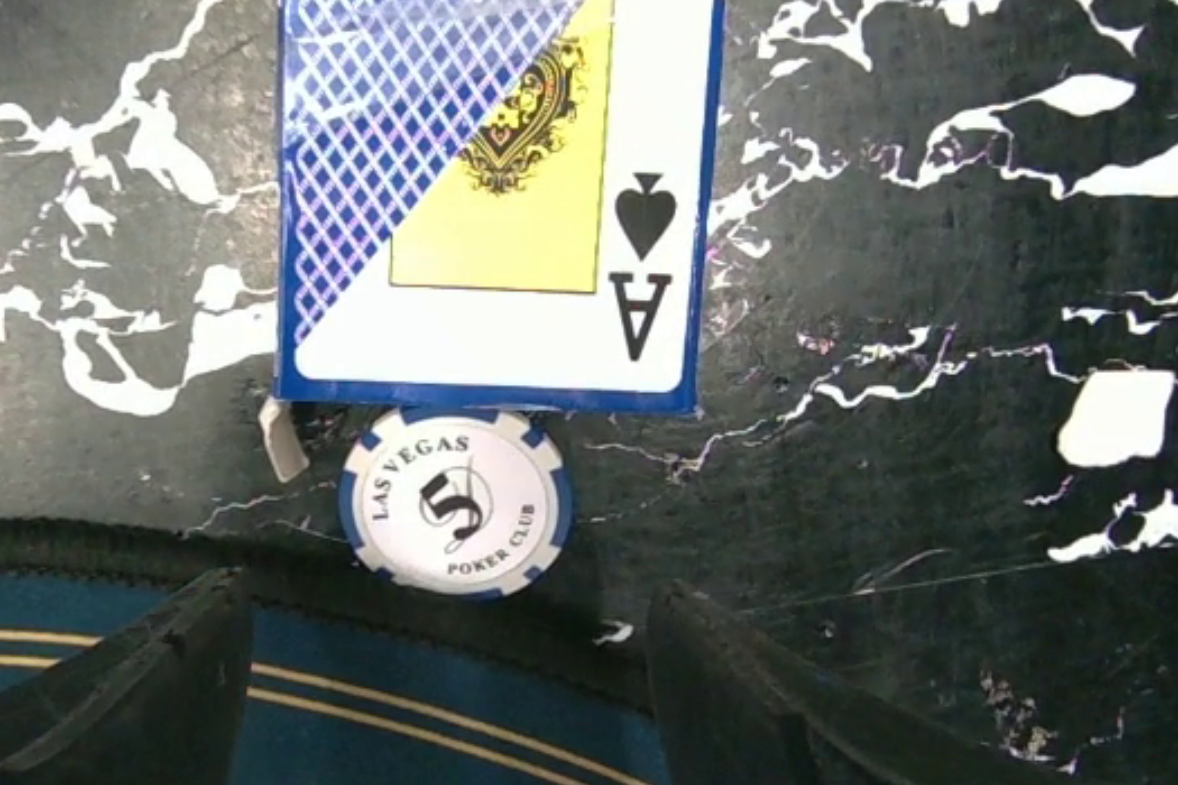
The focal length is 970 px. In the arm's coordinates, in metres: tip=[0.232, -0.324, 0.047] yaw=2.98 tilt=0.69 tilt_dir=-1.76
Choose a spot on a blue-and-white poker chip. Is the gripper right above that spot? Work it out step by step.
Blue-and-white poker chip: pixel (454, 483)
Going straight down, the gripper lands at: (443, 558)
Error right in the image ≈ 0.002 m
Error up in the image ≈ 0.014 m
Image right, in the arm's axes = (cos(yaw), sin(yaw)) = (cos(2.98), sin(2.98)) = (-0.987, 0.161)
Image up, in the arm's axes = (-sin(yaw), cos(yaw)) = (-0.161, -0.987)
Move = error right × image right + error up × image up = 0.002 × (-0.987, 0.161) + 0.014 × (-0.161, -0.987) = (-0.004, -0.013) m
Goal = tip + move = (0.232, -0.324) + (-0.004, -0.013) = (0.228, -0.337) m
Distance to move = √((-0.004)² + (-0.013)²) = 0.014 m
Lined up (within 0.02 m)? 0.014 < 0.02, so yes
